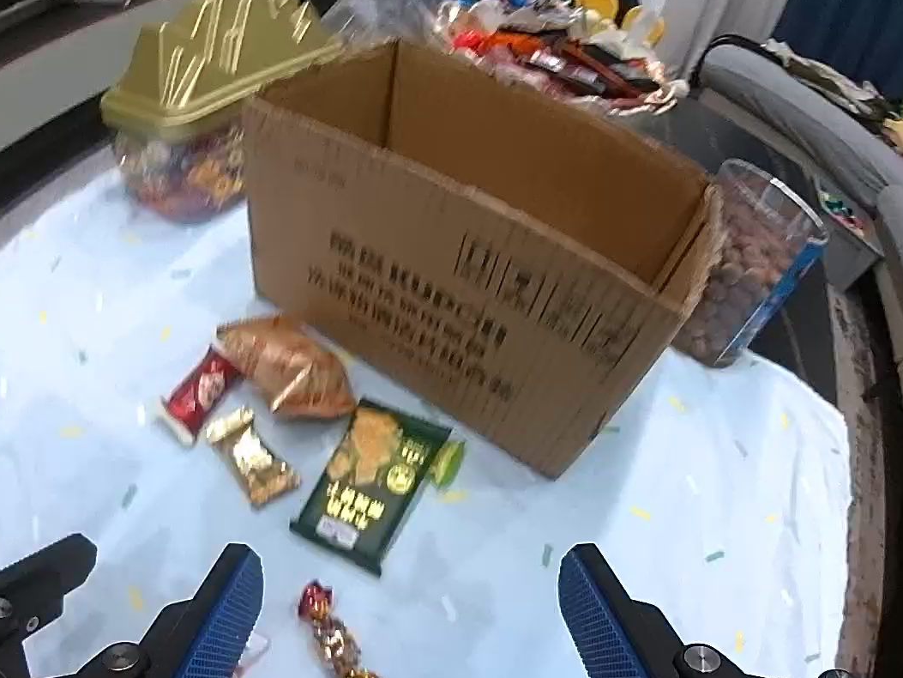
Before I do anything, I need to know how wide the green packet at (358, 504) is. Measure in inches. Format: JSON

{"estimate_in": 1.9}

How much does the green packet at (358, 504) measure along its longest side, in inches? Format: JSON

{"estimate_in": 3.3}

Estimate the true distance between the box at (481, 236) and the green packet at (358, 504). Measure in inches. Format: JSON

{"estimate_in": 5.7}

